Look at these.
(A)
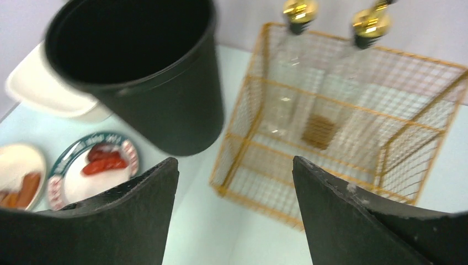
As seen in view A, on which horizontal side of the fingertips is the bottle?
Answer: right
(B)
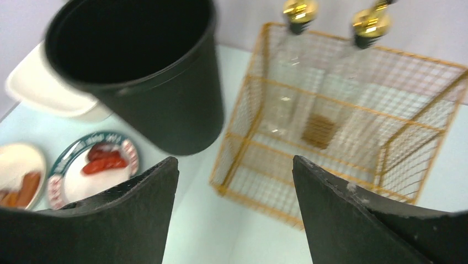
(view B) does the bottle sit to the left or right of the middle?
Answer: right
